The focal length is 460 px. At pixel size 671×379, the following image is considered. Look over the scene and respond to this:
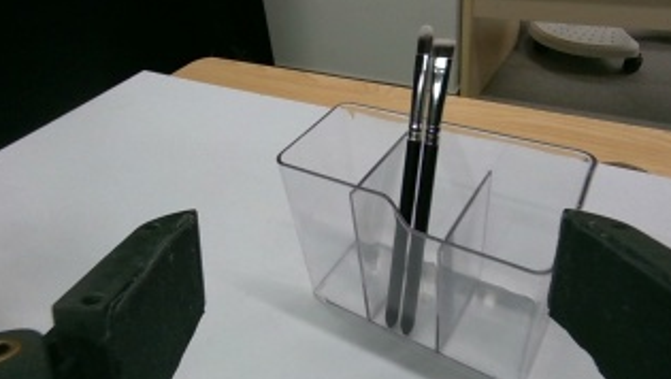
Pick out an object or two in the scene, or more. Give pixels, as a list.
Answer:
- clear plastic organizer [439,260]

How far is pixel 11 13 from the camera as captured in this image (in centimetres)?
111.9

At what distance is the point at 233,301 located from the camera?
0.286 metres

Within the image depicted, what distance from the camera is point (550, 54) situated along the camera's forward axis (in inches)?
71.28

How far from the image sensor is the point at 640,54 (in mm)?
1607

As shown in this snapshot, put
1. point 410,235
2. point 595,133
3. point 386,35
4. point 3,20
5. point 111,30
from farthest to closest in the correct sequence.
point 386,35 → point 111,30 → point 3,20 → point 595,133 → point 410,235

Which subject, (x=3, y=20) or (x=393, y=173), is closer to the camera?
(x=393, y=173)

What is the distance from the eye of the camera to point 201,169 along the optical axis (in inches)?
16.02

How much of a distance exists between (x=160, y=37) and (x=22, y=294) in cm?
133.3

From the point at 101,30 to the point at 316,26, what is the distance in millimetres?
687

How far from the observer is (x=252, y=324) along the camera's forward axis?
26.9 centimetres

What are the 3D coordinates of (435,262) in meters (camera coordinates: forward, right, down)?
(0.194, 0.042, 0.031)

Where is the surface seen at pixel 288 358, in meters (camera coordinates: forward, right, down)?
(0.248, -0.025, 0.092)

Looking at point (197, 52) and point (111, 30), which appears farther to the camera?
point (197, 52)

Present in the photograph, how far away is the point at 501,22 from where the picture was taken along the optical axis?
165.1 centimetres

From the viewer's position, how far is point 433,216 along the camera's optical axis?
0.253m

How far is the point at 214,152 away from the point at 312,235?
0.219 m

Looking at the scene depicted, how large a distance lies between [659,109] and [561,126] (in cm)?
129.1
